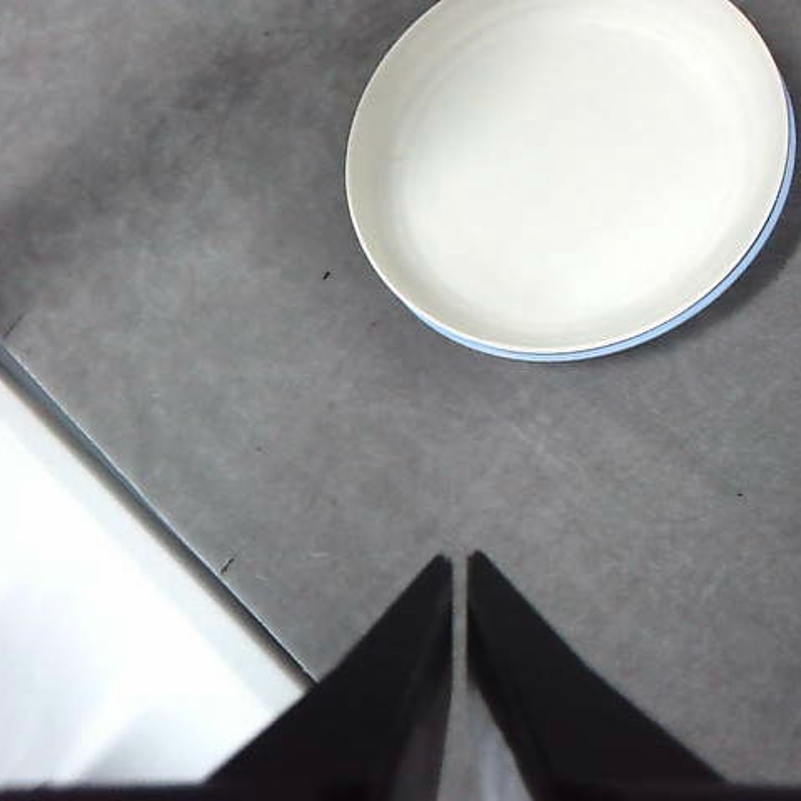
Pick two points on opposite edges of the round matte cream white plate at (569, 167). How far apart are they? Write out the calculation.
Actual size ~ 20.4 cm
Edges: (347, 180), (790, 180)
Size in the image = 790 - 347 = 443 px
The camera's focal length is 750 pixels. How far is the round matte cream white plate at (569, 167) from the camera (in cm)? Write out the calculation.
Distance = focal length * actual size / size in the image = 750 * 20.4 / 443 = 34.5 cm
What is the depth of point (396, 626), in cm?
9.5
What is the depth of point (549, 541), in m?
0.326
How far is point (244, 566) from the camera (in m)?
0.367
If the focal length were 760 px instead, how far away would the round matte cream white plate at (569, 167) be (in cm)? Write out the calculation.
Distance = focal length * actual size / size in the image = 760 * 20.4 / 443 = 35.0 cm
